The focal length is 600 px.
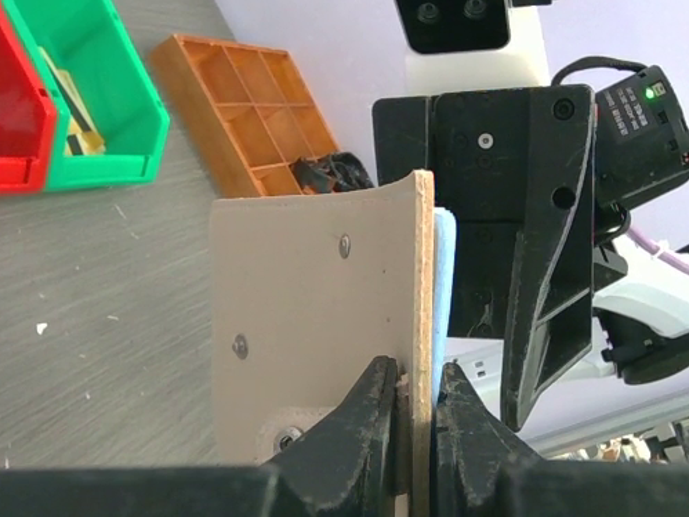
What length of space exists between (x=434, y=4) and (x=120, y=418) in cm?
41.9

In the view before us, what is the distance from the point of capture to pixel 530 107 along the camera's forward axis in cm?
20.7

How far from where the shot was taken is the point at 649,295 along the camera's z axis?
0.423m

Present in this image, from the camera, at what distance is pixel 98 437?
482mm

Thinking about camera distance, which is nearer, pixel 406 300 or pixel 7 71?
pixel 406 300

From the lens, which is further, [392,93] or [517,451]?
[392,93]

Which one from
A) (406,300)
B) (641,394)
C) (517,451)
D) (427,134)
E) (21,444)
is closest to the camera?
(517,451)

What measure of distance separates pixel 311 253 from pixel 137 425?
406 mm

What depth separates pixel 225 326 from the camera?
19.3 cm

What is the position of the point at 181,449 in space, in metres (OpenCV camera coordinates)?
(-0.141, 0.169, 0.537)

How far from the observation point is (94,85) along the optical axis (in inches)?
23.99

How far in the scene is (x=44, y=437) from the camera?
45.0 centimetres

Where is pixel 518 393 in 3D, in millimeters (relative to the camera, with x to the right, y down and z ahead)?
(53, 41, 174)

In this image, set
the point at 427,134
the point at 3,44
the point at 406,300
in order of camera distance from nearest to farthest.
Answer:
the point at 406,300 → the point at 427,134 → the point at 3,44

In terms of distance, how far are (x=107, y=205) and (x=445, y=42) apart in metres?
0.443

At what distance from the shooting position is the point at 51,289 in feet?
1.660

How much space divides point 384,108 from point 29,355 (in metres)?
0.370

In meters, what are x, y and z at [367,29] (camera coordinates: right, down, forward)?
(0.037, -0.331, 0.885)

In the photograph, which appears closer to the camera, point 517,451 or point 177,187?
point 517,451

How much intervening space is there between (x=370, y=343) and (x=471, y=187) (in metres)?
0.102

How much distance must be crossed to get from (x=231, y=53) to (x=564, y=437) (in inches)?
29.19

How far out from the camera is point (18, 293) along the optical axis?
483 mm

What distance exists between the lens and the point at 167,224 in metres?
0.644
